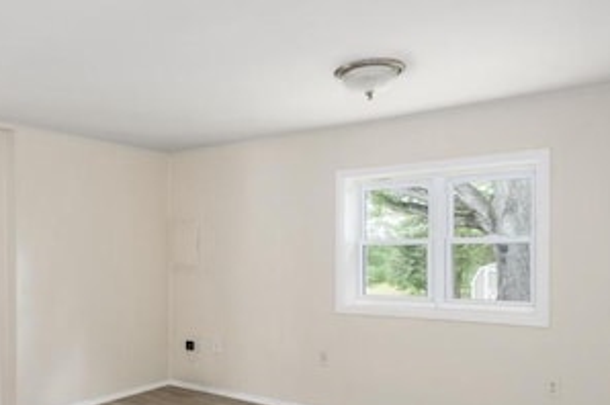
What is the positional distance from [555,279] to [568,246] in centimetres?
22

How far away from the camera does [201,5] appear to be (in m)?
2.39

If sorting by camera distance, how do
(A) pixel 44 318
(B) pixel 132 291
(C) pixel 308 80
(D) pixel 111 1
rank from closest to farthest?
(D) pixel 111 1, (C) pixel 308 80, (A) pixel 44 318, (B) pixel 132 291

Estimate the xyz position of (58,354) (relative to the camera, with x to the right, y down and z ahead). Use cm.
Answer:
(-211, 129, 426)

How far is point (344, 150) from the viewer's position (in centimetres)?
468

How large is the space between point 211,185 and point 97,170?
1.09 meters

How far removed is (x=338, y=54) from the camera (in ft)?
10.1

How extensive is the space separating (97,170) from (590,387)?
162 inches

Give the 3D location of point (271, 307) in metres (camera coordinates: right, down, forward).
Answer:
(-0.33, 0.96, 4.86)

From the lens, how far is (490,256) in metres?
4.17

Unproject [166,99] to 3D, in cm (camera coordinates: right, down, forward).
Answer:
(-95, -68, 368)

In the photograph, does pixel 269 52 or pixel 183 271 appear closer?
pixel 269 52

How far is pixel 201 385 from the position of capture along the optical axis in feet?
16.9

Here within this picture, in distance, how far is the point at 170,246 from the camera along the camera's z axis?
5.52 m

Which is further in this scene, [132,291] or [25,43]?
[132,291]

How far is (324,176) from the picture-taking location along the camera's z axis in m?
4.73

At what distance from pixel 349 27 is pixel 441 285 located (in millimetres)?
2235

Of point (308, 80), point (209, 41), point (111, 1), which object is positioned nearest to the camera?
point (111, 1)

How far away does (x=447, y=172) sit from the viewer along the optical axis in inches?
169

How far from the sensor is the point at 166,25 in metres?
2.57

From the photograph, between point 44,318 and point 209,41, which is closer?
point 209,41

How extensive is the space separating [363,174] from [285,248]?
918mm

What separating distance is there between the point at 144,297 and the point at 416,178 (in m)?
2.77
